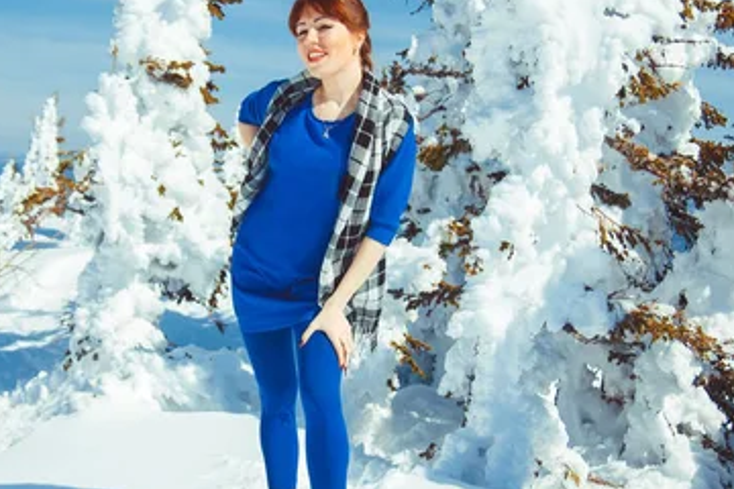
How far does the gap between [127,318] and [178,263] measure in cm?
141

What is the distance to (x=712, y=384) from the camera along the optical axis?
29.6ft

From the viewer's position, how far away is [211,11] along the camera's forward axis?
13.3 m

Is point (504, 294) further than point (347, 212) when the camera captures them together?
Yes

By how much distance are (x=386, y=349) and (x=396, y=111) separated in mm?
7365

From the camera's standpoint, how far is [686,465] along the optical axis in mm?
8736

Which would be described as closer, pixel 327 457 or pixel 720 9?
pixel 327 457

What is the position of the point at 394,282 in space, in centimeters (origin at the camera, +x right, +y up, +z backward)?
(36, -52, -892)

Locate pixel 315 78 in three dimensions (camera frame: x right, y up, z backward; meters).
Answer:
(-0.23, 0.70, -2.83)

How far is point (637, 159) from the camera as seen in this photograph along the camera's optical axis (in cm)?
809

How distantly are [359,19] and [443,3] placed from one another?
9725mm

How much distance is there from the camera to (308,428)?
2.73 metres

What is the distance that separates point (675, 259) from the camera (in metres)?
8.39

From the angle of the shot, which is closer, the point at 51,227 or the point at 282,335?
the point at 282,335

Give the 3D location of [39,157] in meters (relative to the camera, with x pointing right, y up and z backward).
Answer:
(-31.15, 8.22, -61.03)

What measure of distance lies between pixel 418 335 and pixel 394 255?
3.68 meters

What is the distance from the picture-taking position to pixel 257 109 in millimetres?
2950

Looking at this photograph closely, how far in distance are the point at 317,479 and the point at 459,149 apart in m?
8.85

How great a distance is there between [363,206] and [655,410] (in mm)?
7792

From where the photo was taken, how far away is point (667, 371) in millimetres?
8701

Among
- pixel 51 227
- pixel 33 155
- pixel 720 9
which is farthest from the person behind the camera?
pixel 33 155

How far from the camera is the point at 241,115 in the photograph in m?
2.97

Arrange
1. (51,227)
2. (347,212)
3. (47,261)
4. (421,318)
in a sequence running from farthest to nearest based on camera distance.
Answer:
(51,227) > (47,261) > (421,318) > (347,212)
